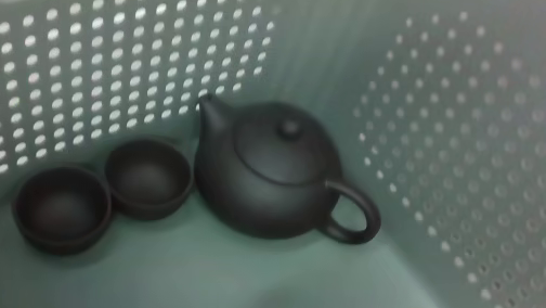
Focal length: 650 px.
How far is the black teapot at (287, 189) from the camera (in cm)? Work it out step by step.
Real size ~ 7.0 cm
Edges: (284, 237), (294, 106)
Size in pixels = sqrt((294 - 284)**2 + (237 - 106)**2) = 131 px
Depth = focal length * real size / size in pixels = 650 * 7.0 / 131 = 34.7 cm
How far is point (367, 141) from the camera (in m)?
0.348
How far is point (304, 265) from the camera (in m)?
0.355
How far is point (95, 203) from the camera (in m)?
0.339
